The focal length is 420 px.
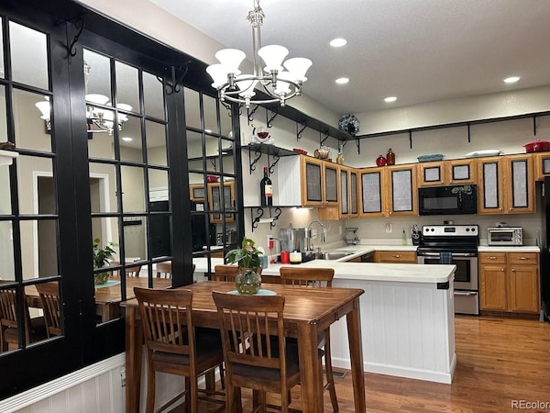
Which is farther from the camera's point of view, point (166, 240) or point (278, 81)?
point (166, 240)

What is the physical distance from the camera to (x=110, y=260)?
8.52 ft

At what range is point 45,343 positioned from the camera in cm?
217

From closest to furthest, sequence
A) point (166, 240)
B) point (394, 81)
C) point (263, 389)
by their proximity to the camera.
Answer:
point (263, 389)
point (166, 240)
point (394, 81)

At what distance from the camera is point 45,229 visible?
2.21 meters

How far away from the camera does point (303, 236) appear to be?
4.80 meters

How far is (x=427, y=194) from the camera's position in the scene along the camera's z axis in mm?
5912

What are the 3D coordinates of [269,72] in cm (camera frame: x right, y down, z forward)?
(-3, -75, 233)

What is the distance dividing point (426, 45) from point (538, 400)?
3075 mm

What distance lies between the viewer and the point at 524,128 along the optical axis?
5.68 metres

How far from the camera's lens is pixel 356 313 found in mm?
2675

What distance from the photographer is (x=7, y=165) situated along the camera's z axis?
80.5 inches

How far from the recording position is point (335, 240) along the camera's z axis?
6.37 m

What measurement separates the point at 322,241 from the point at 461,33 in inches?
121

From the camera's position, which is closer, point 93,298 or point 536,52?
point 93,298

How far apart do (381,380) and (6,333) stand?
2700 mm

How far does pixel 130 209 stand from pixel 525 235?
527 cm

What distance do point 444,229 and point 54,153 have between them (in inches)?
203

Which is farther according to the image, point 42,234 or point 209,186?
point 209,186

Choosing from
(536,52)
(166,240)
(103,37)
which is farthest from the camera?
(536,52)

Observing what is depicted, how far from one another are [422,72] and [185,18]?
9.13ft

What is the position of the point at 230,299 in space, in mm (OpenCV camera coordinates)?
(-227, 476, 2136)

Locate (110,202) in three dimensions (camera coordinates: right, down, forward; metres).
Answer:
(-1.03, -0.03, 2.63)
